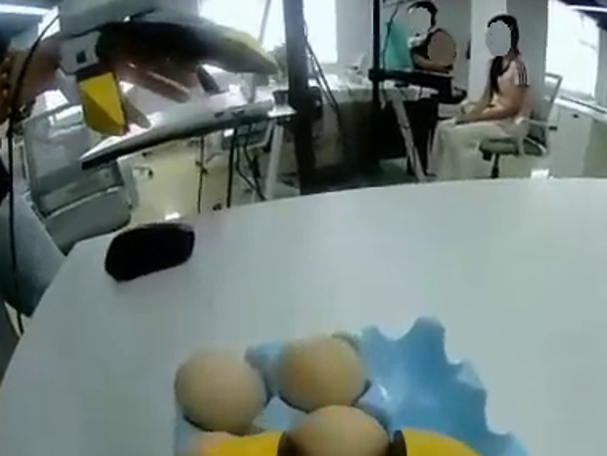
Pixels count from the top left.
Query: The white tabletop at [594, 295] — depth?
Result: Around 0.213 metres.
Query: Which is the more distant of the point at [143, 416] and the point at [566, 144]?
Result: The point at [566, 144] is the farther one.
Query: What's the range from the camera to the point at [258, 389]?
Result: About 0.143 metres.
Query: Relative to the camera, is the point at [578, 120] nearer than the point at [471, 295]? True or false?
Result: false
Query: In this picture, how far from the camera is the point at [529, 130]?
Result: It's roughly 1.615 metres from the lens.
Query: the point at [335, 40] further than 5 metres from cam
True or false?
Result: false
